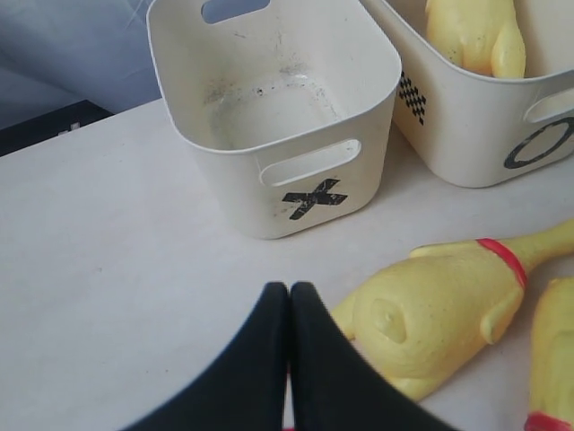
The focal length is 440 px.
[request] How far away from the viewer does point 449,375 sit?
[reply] 31.1 cm
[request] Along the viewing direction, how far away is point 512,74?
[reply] 41.6 cm
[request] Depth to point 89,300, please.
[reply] 40.6 cm
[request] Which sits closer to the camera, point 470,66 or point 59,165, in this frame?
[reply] point 470,66
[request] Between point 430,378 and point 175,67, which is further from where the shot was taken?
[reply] point 175,67
